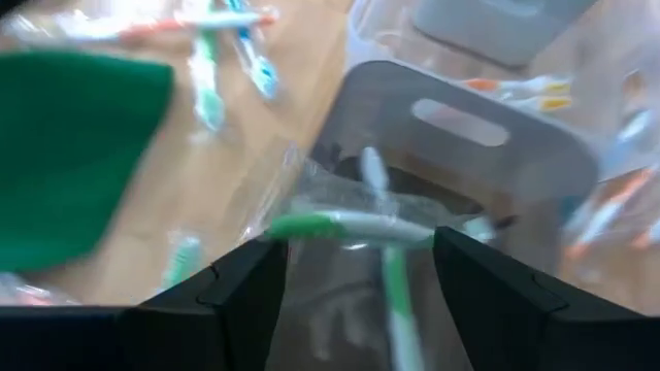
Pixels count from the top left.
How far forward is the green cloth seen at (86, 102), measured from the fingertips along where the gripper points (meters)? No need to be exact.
Approximately 0.11 meters.
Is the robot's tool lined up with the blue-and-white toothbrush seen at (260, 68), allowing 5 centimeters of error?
No.
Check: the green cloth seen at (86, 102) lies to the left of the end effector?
Yes.
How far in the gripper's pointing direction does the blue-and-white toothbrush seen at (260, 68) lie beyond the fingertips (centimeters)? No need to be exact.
Roughly 17 centimeters ahead of the tips.
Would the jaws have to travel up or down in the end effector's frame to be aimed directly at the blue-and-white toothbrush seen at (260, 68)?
Go up.
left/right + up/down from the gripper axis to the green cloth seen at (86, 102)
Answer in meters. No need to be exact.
It's 0.16 meters left and 0.04 meters up in the gripper's frame.
